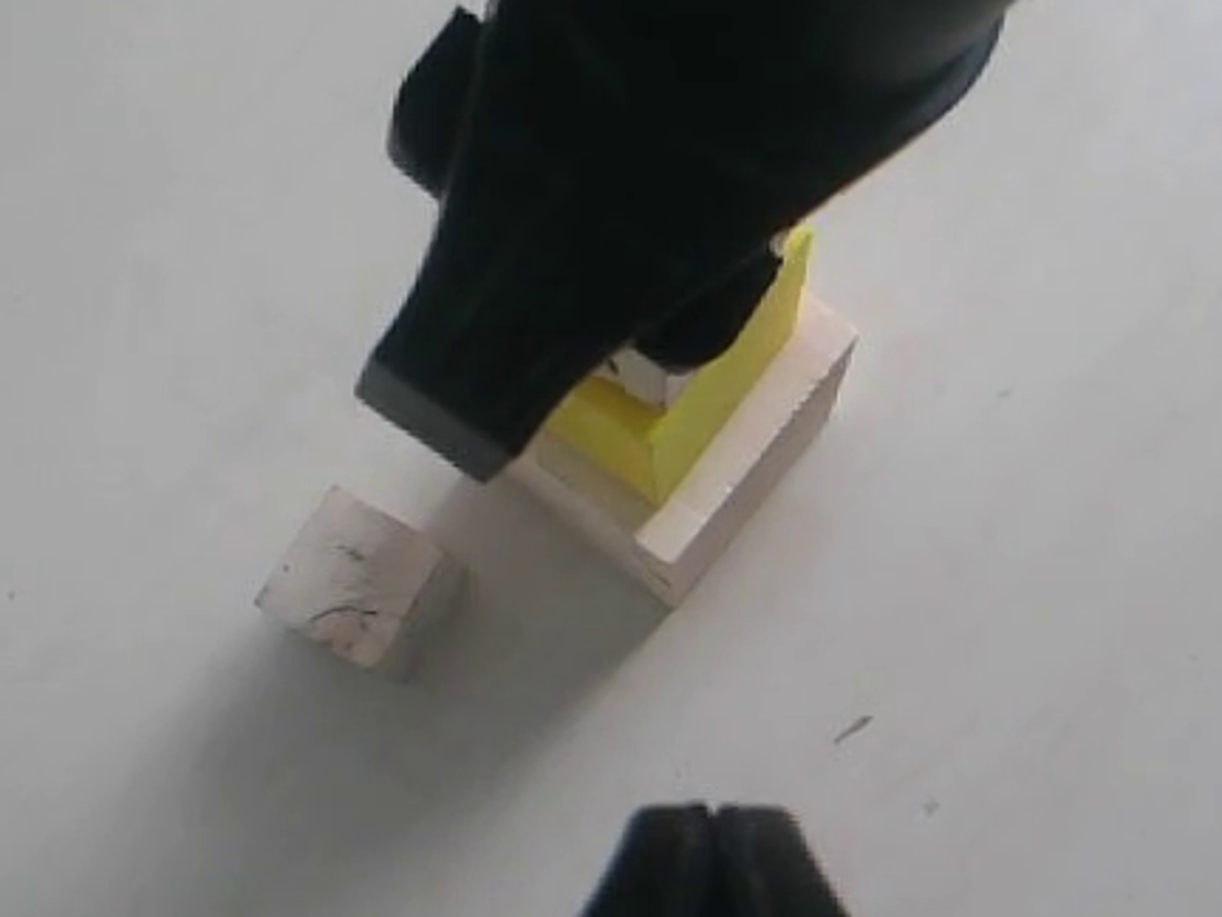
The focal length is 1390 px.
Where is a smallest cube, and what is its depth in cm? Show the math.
Pixel: (360, 587)
Edges: (296, 542), (431, 630)
Apparent span = sqrt((431 - 296)^2 + (630 - 542)^2) = 161 px
True span ≈ 4.6 cm
Depth = focal length * true span / apparent span = 1390 * 4.6 / 161 = 39.7 cm
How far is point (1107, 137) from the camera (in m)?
0.46
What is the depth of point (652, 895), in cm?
9.8
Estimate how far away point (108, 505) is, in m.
0.43
